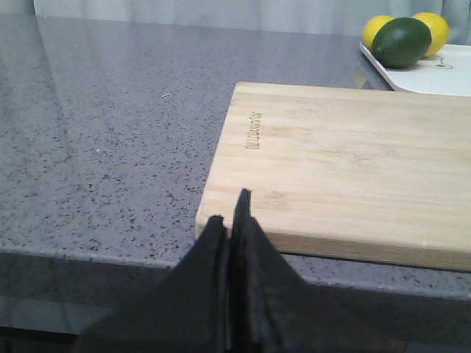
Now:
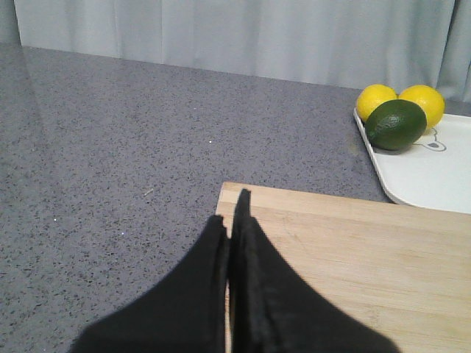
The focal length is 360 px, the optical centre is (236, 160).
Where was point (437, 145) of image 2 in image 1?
[444, 66]
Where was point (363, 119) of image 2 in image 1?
[369, 45]
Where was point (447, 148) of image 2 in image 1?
[454, 67]
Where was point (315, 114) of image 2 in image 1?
[322, 51]
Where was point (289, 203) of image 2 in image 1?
[302, 92]
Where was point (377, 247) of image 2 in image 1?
[391, 115]
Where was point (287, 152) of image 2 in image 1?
[297, 73]
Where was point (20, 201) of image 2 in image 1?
[44, 101]
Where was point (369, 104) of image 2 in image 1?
[374, 30]
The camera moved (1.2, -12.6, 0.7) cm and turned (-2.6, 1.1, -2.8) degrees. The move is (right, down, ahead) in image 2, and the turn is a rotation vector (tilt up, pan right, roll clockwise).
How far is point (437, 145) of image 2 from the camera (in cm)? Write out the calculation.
Same point in image 1: (444, 66)
Lens distortion: small
Corrected for the turn = (444, 66) rotated by (2.6, -1.1, 2.8) degrees = (442, 60)
Parallax in y = 60 − 145 = -85 px
Pixels from centre = 60 − 160 = -100 px
Depth = (focal length × move down − pixels from centre × move ahead) / parallax = (360 × (-12.6) − (-100) × 0.7) / (-85) = (-4536 − (-70)) / (-85) = -4466 / (-85) = 52.5 cm
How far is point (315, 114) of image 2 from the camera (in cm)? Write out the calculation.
Same point in image 1: (322, 51)
Lens distortion: small
Corrected for the turn = (322, 51) rotated by (2.6, -1.1, 2.8) degrees = (322, 38)
Parallax in y = 38 − 114 = -76 px
Pixels from centre = 38 − 160 = -122 px
Depth = (focal length × move down − pixels from centre × move ahead) / parallax = (360 × (-12.6) − (-122) × 0.7) / (-76) = (-4536 − (-85.4)) / (-76) = -4450.6 / (-76) = 58.6 cm
